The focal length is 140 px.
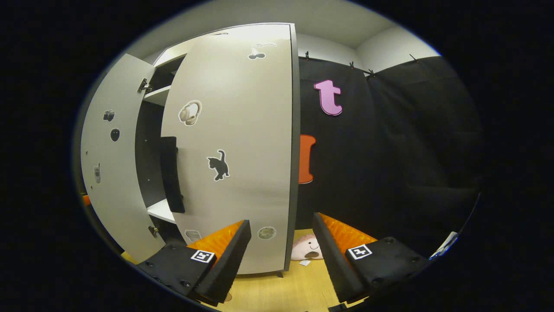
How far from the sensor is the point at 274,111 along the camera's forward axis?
258 millimetres

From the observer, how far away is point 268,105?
25.6 centimetres

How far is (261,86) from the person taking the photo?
0.823 ft

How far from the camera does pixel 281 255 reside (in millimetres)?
312

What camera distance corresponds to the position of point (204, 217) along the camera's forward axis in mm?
275

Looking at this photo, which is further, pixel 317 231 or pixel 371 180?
pixel 371 180

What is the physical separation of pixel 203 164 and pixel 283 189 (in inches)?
7.01

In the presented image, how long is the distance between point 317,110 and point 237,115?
2.066ft

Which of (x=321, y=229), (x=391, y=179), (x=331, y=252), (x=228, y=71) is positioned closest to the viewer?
(x=331, y=252)

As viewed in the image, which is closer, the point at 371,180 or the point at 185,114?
the point at 185,114

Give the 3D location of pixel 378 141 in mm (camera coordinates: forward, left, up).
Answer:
(780, -712, 143)

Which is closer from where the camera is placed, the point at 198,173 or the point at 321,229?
the point at 321,229

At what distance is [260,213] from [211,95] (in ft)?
1.020

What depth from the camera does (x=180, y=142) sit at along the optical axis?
0.251 meters

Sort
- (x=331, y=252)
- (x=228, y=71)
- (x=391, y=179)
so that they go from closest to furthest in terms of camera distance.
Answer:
(x=331, y=252) → (x=228, y=71) → (x=391, y=179)

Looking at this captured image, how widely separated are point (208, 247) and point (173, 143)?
23.8cm

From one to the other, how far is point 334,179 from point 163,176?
815mm

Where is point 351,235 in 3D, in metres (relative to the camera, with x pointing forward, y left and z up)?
(0.088, -0.063, -0.073)

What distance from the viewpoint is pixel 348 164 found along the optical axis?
0.779 metres

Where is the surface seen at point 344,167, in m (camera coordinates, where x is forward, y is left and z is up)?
(0.779, -0.413, -0.059)

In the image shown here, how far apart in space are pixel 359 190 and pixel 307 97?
2.478 ft

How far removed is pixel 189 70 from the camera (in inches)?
9.06

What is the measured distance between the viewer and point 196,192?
26.6cm
